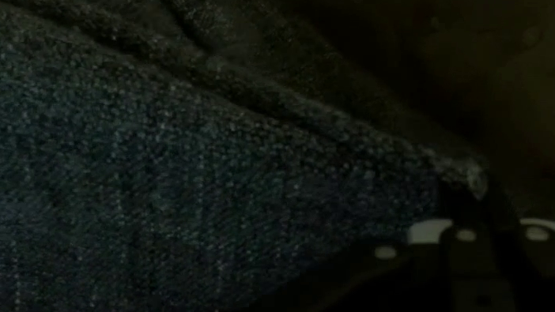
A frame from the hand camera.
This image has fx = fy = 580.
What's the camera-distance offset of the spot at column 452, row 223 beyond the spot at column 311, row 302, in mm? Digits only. 30
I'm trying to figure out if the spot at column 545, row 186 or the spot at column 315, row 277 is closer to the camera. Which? spot at column 315, row 277
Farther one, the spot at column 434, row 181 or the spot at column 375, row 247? spot at column 434, row 181
